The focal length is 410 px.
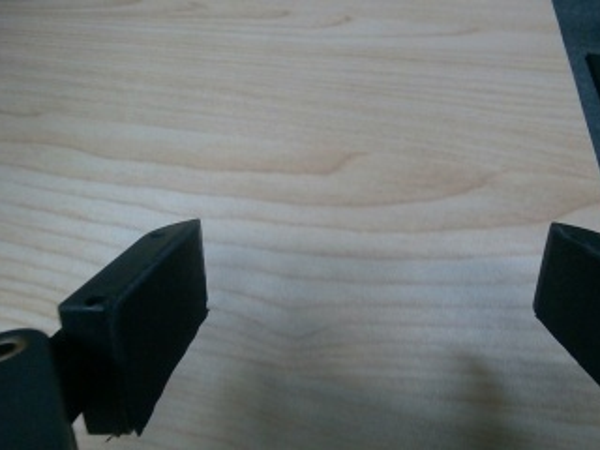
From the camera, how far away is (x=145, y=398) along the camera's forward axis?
71mm

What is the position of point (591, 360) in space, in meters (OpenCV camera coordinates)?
(0.057, 0.026, 0.075)

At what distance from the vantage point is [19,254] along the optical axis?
13.9 centimetres

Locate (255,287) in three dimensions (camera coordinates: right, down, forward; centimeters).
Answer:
(-1.3, 1.9, 12.7)

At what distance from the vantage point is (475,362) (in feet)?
0.360

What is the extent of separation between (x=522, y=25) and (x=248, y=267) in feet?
0.617

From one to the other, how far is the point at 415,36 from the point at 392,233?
11.9cm

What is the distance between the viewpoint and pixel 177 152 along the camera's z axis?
0.161m

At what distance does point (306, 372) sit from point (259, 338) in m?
0.017

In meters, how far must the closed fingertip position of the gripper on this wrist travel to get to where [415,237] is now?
0.031

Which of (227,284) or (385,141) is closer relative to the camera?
(227,284)

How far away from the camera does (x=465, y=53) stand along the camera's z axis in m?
0.189

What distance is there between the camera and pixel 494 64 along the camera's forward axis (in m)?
0.183

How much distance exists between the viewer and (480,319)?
0.116m

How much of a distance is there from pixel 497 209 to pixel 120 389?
125mm

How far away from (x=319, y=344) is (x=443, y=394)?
0.036 m

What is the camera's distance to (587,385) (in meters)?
0.104

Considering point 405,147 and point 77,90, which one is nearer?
point 405,147

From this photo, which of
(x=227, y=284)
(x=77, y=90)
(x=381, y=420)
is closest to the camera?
(x=381, y=420)

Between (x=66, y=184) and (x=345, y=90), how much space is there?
0.116 m

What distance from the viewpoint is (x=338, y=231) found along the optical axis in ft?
0.449

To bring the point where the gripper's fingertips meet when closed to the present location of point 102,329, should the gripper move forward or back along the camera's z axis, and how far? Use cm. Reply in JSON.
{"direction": "back", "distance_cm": 4.8}

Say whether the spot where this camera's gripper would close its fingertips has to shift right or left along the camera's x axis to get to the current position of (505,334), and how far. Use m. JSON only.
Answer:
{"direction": "right", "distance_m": 0.042}

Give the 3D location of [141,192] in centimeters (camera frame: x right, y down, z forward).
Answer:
(-5.7, -1.2, 15.1)

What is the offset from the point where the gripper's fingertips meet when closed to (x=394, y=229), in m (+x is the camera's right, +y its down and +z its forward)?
(0.015, -0.005, 0.024)

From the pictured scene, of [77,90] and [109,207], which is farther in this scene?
[77,90]

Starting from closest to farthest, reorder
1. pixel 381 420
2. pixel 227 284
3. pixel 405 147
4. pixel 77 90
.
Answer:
pixel 381 420 < pixel 227 284 < pixel 405 147 < pixel 77 90
